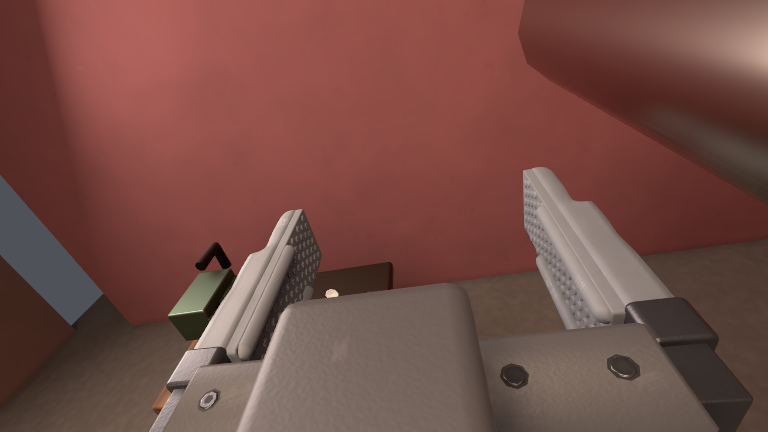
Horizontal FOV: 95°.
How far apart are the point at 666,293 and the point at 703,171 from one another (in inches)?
84.35

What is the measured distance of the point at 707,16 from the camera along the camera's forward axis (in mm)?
62

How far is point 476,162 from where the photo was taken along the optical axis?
1684 mm

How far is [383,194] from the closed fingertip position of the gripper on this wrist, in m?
1.647

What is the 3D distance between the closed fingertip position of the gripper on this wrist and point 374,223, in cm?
174.1

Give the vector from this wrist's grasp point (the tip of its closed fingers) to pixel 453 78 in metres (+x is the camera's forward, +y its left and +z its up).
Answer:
(1.332, -0.281, 0.583)

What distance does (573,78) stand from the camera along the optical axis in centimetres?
11.8

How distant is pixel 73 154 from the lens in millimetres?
1766

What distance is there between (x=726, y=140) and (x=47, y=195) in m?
2.637

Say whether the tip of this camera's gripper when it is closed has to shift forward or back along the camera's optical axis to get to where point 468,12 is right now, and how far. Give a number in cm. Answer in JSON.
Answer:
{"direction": "forward", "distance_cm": 120.3}

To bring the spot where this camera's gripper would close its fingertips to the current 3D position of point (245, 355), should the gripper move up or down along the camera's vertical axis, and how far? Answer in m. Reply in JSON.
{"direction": "down", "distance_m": 0.038}

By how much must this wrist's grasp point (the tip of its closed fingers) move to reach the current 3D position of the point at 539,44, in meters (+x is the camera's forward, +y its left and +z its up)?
(-0.019, -0.048, 0.068)

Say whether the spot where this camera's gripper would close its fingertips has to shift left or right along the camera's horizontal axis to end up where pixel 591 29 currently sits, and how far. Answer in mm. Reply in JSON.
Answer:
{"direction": "right", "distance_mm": 46}

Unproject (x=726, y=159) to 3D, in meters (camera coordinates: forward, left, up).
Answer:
(0.063, -0.061, 0.010)

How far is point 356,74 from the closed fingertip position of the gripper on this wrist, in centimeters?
147.8

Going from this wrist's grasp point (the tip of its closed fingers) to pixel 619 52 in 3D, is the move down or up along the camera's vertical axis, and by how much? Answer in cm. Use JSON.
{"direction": "up", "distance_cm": 4.0}

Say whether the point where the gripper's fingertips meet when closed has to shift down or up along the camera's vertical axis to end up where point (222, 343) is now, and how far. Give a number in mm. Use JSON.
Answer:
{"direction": "down", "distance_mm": 35}

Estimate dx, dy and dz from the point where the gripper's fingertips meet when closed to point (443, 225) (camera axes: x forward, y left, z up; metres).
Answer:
(1.725, -0.306, -0.051)

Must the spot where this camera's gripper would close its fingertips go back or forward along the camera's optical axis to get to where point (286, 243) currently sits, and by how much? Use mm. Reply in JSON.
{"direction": "back", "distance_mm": 21}

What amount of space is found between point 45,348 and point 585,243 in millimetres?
3323
